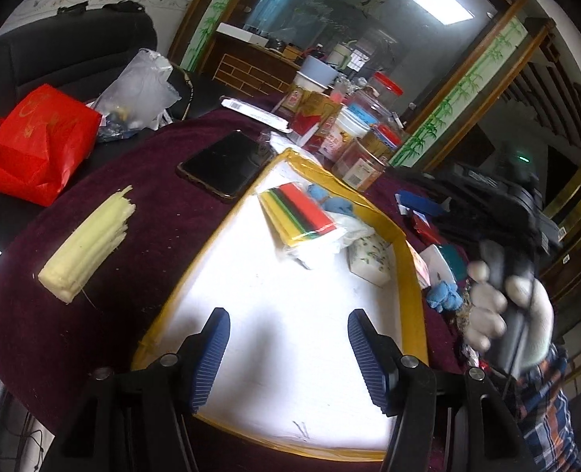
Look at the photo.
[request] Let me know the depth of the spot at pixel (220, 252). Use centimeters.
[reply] About 20.3 cm.
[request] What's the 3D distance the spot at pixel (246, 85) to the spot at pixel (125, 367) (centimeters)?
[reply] About 140.2 cm.
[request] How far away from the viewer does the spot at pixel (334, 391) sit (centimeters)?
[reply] About 17.0 cm.
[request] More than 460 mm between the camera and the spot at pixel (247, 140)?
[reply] Nope.
